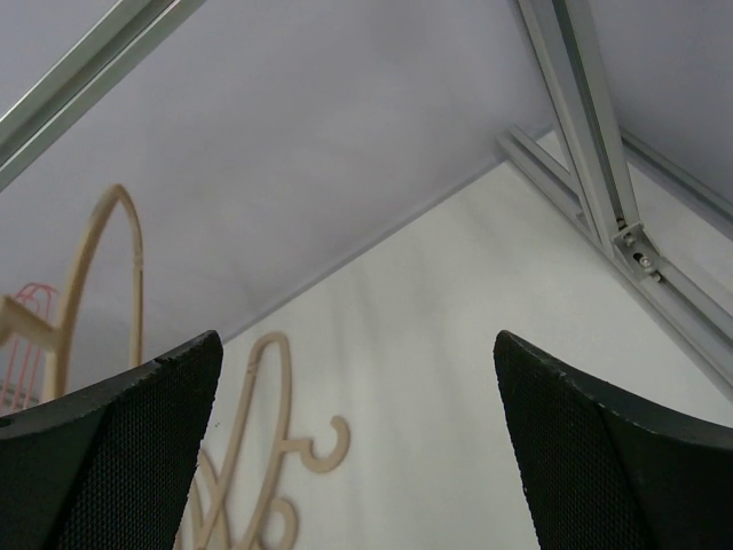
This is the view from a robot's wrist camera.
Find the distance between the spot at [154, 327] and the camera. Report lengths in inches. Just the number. 34.3
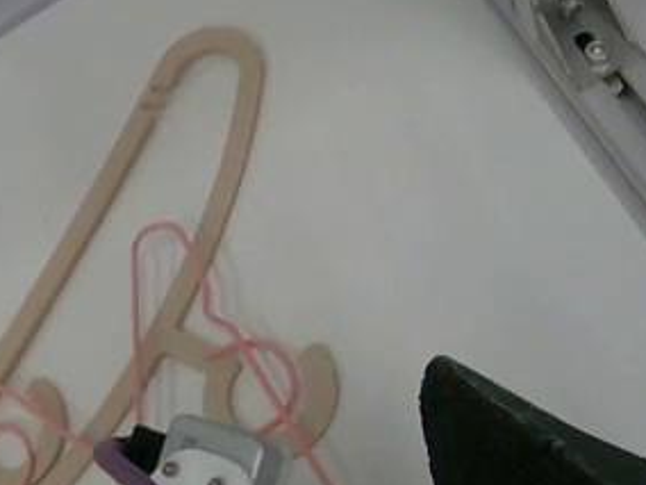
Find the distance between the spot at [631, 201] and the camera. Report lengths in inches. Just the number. 18.9
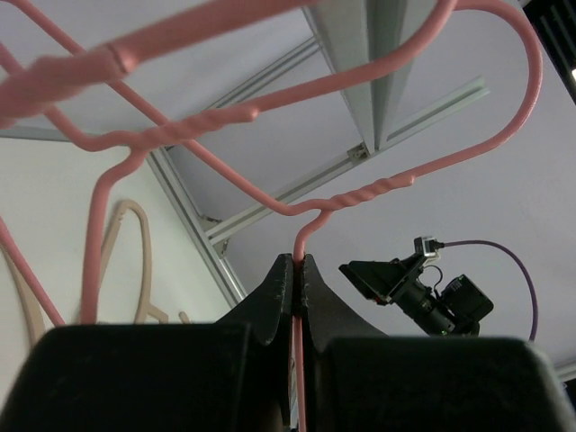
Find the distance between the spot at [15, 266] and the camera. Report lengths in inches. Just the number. 18.0
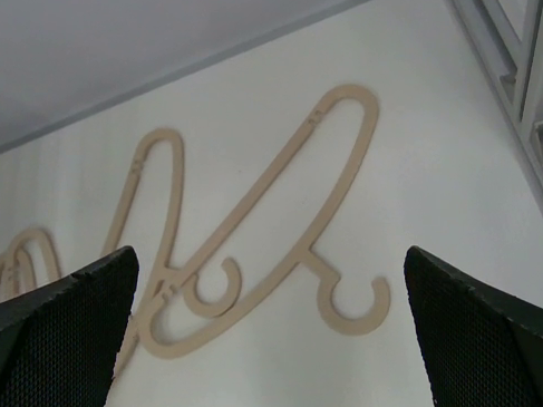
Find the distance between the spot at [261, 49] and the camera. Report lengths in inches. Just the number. 26.0
